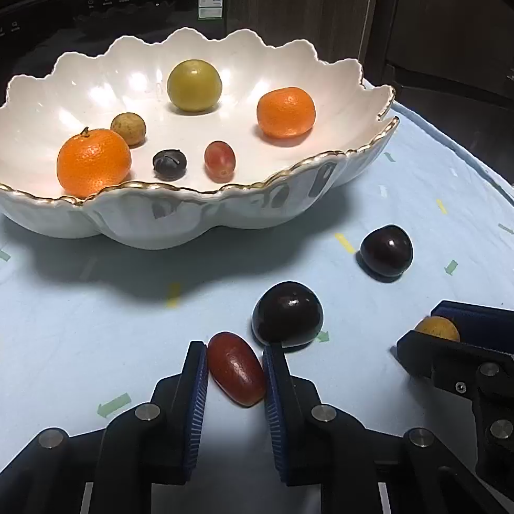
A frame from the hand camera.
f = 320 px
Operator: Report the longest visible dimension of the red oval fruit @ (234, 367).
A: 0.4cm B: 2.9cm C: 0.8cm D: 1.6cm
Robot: B
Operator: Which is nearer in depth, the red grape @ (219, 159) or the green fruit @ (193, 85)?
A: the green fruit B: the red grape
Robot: B
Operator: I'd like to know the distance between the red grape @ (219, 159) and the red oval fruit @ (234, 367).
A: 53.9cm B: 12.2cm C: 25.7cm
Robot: B
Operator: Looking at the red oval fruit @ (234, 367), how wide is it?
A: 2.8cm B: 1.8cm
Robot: B
